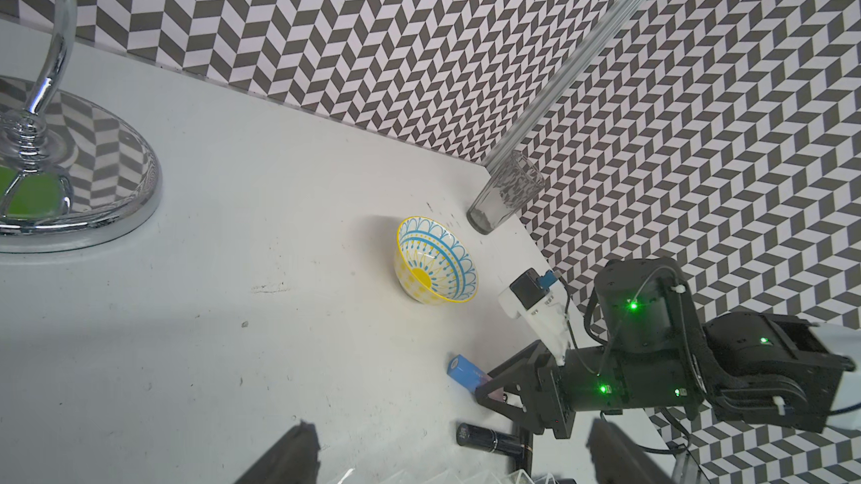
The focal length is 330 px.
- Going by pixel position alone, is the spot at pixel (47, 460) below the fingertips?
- Yes.
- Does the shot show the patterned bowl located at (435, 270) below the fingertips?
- No.
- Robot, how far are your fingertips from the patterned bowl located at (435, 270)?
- 36.4 cm in a straight line.
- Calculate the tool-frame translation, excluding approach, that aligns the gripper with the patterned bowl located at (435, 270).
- Move the gripper 0.6 cm left and 15.2 cm down.
